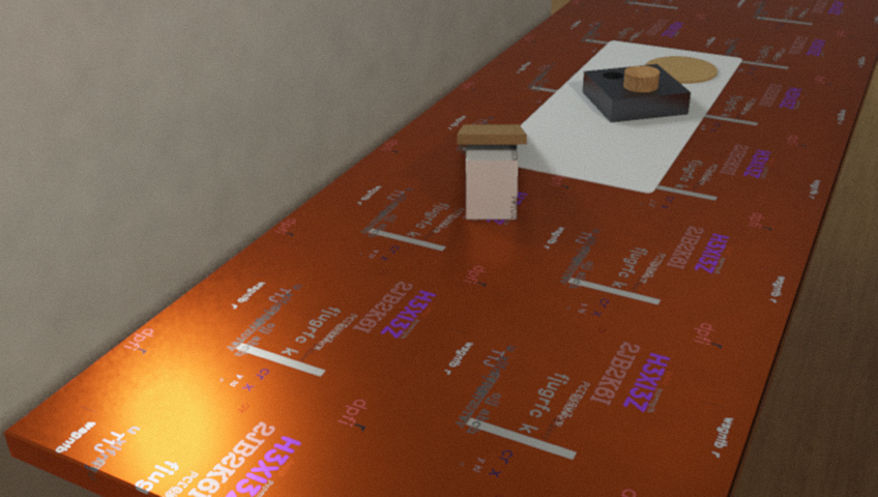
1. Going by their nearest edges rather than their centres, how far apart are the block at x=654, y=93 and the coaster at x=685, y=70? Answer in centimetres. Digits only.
2.0
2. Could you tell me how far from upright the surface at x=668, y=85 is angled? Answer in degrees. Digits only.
90
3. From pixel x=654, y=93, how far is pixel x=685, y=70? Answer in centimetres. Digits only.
17.1
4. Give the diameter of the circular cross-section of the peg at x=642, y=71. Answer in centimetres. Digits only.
4.4
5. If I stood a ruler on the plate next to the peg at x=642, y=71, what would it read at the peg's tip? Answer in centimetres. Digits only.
2.0
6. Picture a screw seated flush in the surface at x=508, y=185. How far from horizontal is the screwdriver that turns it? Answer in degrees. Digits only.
0
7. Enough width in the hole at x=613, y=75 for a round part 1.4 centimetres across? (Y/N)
Y
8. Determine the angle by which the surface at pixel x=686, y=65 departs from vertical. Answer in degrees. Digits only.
90
